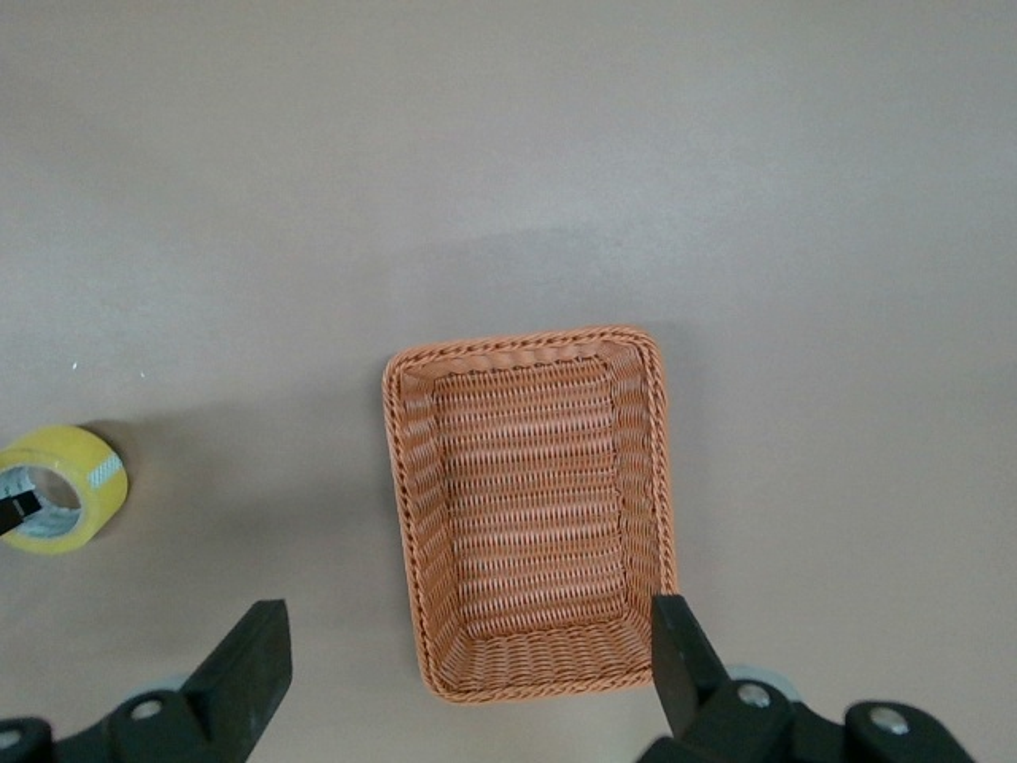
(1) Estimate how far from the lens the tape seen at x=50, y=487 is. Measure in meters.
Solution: I'd estimate 0.599 meters.
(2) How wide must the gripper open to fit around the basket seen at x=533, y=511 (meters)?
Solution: Around 0.243 meters, I'd say.
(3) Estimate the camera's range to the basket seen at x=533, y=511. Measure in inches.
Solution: 23.8 inches or so.
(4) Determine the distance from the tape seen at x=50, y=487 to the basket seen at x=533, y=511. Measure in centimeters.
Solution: About 47.6 centimeters, straight-line.
